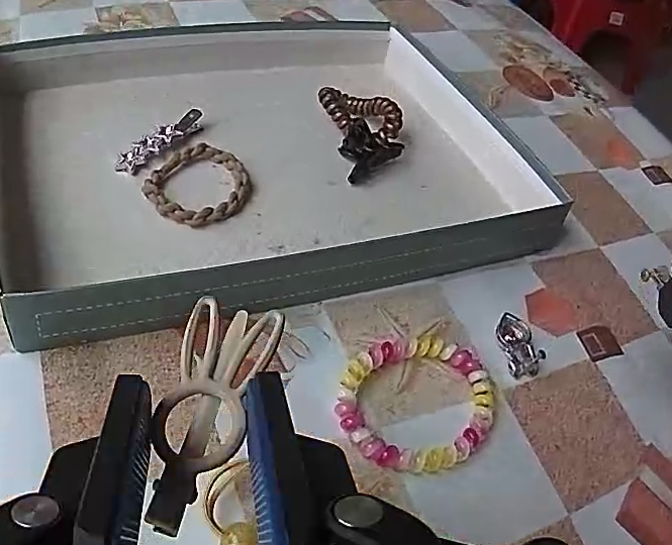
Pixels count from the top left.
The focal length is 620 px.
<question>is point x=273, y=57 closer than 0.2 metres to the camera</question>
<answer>no</answer>
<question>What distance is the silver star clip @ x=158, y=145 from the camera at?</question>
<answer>0.324 metres, roughly.</answer>
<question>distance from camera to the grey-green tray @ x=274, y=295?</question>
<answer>It's about 0.269 metres away.</answer>
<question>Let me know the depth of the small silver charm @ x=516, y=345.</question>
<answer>Around 0.293 metres.</answer>
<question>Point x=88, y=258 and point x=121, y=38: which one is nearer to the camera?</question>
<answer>Closer: point x=88, y=258</answer>
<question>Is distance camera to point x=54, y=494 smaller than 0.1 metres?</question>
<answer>yes</answer>
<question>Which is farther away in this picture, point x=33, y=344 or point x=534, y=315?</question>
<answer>I think point x=534, y=315.</answer>
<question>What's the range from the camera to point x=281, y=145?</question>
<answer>About 0.358 metres.</answer>
